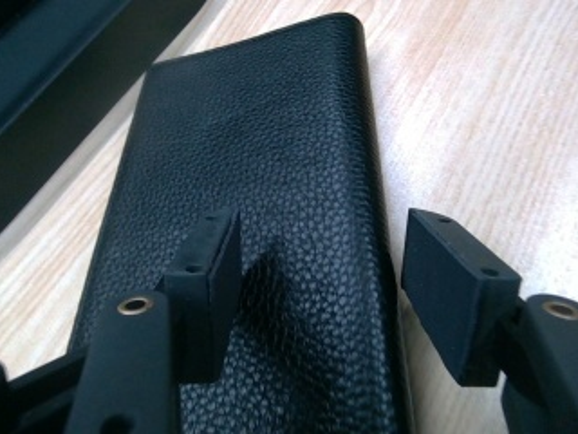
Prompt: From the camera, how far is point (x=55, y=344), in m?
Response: 0.140m

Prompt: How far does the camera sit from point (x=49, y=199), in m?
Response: 0.178m

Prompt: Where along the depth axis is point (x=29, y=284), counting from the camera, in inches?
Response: 6.2in

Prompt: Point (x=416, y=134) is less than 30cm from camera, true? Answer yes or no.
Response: yes

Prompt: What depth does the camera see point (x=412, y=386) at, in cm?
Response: 10.4cm

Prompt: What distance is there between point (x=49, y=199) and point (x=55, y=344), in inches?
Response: 2.8in

